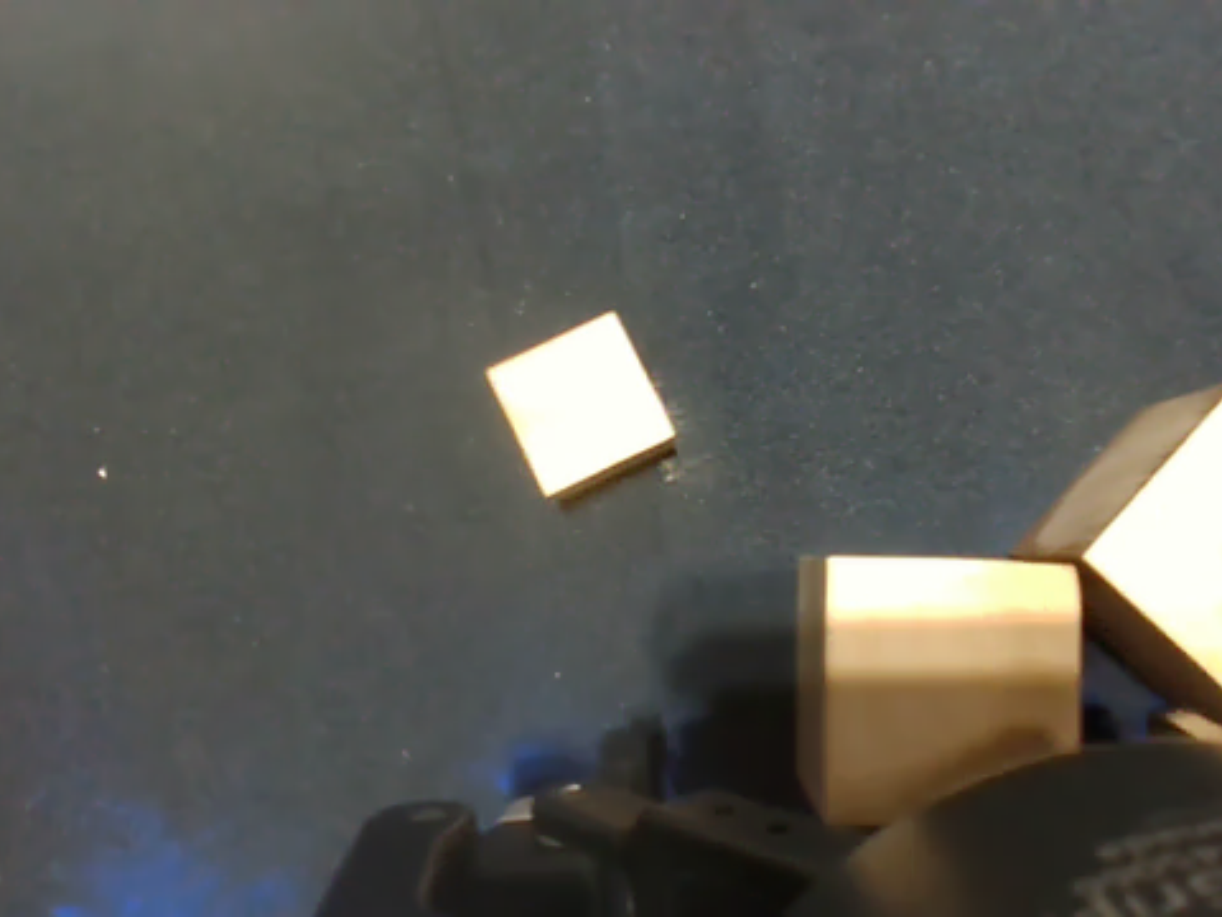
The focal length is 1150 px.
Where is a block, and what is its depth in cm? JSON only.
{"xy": [579, 396], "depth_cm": 24.1}
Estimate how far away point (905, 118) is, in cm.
27.7
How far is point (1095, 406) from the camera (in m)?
0.273
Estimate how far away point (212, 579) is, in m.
0.264
